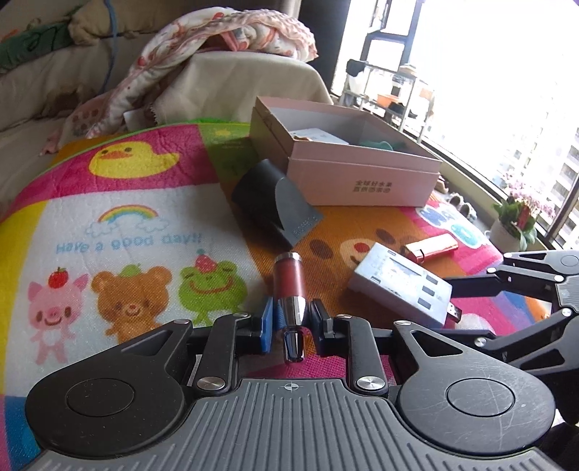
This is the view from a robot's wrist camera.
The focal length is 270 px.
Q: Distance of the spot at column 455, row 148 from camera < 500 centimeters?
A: Yes
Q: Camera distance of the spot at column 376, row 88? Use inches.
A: 94.1 inches
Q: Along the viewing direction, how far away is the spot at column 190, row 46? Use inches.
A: 14.8 inches
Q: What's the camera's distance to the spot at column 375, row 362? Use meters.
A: 0.068 meters
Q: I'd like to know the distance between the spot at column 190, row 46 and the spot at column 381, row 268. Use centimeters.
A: 48.3 centimeters
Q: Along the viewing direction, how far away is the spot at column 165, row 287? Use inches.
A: 6.4 inches
